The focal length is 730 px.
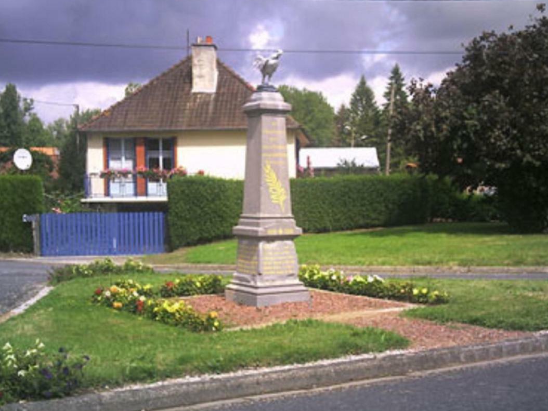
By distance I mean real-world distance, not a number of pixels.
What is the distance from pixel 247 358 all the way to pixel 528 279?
883 centimetres

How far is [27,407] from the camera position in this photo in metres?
5.87

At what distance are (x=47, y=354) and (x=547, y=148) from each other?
18.5m

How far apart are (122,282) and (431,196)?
22363mm

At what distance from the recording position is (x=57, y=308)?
10908 millimetres

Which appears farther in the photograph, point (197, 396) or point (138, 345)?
point (138, 345)

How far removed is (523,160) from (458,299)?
40.2 feet

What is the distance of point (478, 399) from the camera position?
20.7 ft

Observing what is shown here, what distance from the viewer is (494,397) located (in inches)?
249

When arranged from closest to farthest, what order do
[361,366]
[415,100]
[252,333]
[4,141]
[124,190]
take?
[361,366] → [252,333] → [415,100] → [124,190] → [4,141]

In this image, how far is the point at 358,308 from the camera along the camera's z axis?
416 inches

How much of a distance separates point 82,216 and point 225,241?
540 cm

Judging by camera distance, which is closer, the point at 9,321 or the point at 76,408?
the point at 76,408

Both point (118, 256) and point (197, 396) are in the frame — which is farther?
point (118, 256)

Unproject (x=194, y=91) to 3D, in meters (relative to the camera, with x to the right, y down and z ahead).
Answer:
(-3.80, -5.47, 35.20)

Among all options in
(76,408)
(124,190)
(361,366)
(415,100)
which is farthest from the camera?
(124,190)

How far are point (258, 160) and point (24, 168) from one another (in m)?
20.5

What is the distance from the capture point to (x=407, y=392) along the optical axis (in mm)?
6605

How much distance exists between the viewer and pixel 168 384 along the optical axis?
21.1 ft

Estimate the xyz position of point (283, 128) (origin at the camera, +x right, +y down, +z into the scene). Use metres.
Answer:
(0.15, -1.17, 11.05)

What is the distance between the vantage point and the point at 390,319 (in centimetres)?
941

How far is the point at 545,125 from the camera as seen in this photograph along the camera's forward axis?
71.4 feet

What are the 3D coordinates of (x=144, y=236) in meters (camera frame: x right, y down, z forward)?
(-4.83, 1.16, 27.33)
